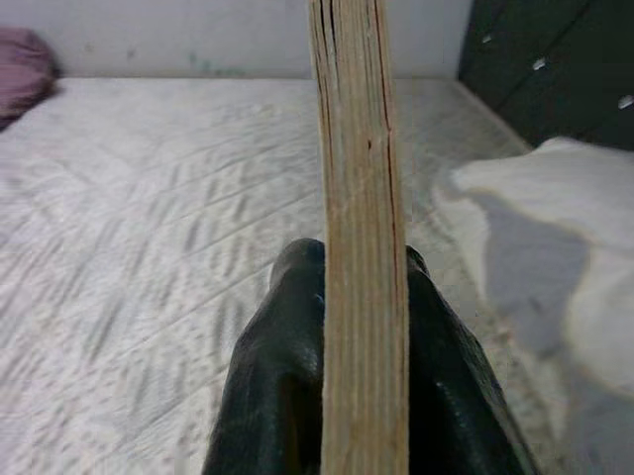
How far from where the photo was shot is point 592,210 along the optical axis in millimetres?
450

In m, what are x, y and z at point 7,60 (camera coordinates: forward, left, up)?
(1.066, 0.832, 0.472)

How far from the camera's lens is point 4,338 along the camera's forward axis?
0.482 m

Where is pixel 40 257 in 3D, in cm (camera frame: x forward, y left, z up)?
(59.5, 41.7, -2.9)

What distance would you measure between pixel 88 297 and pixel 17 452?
198 millimetres

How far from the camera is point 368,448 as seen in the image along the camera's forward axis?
2.54 inches

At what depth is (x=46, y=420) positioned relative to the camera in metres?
0.406

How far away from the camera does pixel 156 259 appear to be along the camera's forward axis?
0.597 meters

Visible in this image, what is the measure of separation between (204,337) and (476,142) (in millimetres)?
750

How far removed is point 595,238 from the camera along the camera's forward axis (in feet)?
1.384

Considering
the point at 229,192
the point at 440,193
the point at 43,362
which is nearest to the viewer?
the point at 43,362

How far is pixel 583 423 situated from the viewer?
35.9 centimetres

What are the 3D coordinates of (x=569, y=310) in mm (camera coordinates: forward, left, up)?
(396, -245, -71)

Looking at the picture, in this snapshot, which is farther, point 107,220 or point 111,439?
point 107,220

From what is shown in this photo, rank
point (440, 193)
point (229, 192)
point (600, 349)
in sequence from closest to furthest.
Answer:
point (600, 349)
point (440, 193)
point (229, 192)

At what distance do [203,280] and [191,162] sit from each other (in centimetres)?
35.8

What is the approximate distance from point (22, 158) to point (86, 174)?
17.4 cm

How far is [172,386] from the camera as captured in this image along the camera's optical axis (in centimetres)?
43.8

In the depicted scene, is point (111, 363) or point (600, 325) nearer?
point (600, 325)

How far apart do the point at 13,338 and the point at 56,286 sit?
0.087 metres

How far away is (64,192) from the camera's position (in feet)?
2.416

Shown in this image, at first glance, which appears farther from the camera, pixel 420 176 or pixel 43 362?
pixel 420 176

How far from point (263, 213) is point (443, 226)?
0.309 meters
